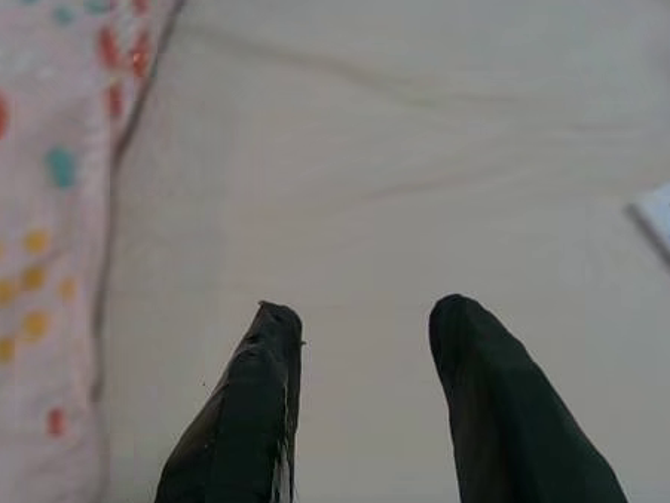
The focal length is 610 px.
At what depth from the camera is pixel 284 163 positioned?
1.549 feet

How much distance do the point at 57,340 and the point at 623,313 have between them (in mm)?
349

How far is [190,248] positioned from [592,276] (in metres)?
0.279

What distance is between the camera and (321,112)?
1.634 feet

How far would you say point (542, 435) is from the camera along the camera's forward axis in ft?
0.229

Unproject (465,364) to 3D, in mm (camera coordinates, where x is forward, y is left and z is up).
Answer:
(88, -19, -17)

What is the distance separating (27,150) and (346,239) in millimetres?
217

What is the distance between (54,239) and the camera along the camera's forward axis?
1.154ft

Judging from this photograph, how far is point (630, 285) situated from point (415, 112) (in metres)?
0.208

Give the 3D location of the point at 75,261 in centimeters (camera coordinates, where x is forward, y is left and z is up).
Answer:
(36.0, 16.0, -0.7)

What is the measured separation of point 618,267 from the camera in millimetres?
407

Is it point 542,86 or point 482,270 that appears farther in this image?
point 542,86

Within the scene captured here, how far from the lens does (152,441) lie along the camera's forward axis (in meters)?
0.367

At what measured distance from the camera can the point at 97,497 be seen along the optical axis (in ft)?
1.117

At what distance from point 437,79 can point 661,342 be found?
266 mm

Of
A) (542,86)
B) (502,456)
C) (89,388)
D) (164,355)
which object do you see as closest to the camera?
(502,456)

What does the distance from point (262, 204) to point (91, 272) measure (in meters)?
0.137

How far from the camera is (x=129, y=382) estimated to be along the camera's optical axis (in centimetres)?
38.7

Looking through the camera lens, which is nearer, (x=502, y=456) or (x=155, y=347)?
(x=502, y=456)

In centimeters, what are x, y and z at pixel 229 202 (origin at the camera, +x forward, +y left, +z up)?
(45.7, 8.1, 3.7)

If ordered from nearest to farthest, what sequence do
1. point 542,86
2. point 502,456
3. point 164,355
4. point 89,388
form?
point 502,456
point 89,388
point 164,355
point 542,86

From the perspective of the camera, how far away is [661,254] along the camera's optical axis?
1.343 ft
